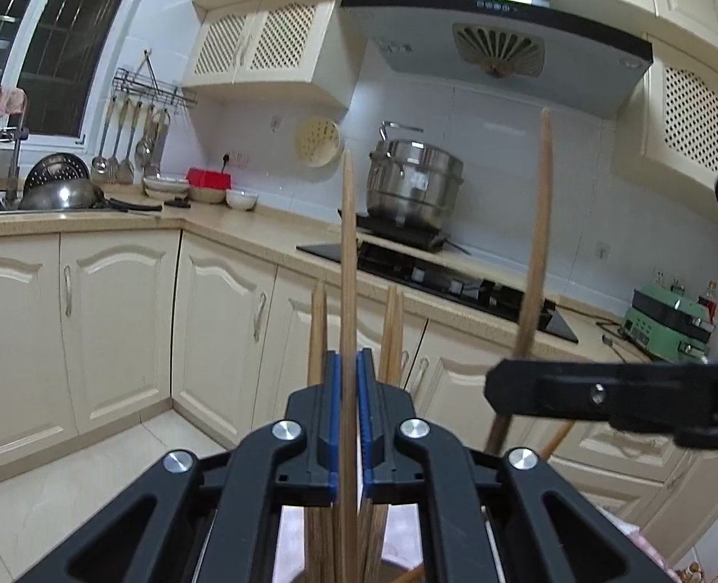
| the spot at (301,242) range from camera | 1.058 m |
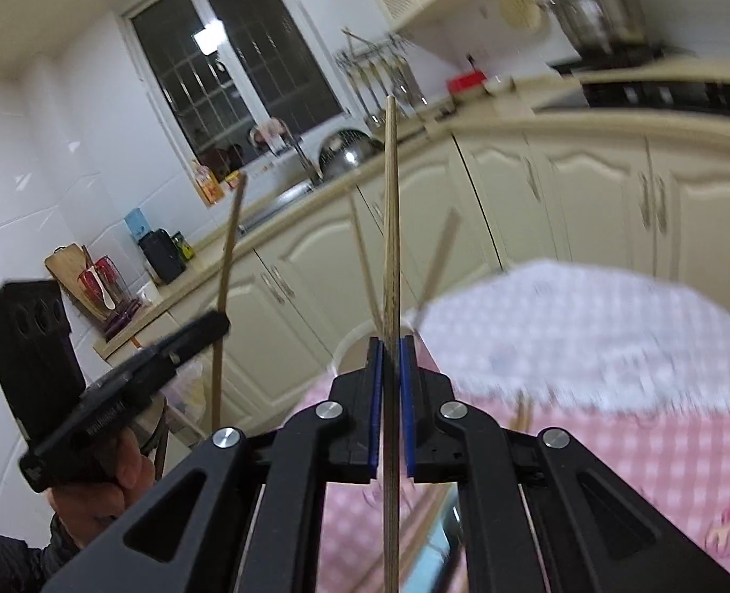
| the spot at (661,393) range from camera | 0.189 m |
